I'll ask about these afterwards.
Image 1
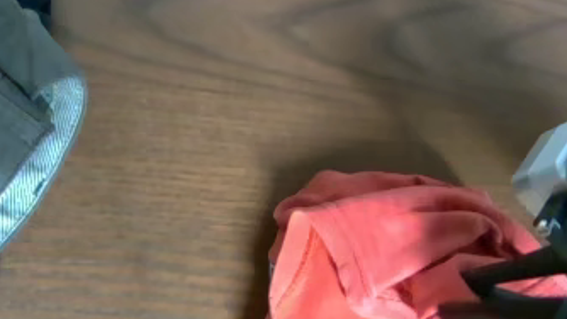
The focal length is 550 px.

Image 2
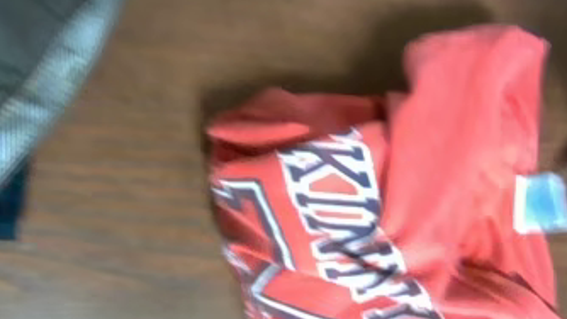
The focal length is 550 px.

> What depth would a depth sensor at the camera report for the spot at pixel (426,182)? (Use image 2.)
12.3 in.
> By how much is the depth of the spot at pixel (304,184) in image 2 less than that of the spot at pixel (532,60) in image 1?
9.2 in.
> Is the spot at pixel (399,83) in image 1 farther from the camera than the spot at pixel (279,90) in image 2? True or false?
True.
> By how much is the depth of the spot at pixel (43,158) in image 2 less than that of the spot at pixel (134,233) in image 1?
2.5 in.
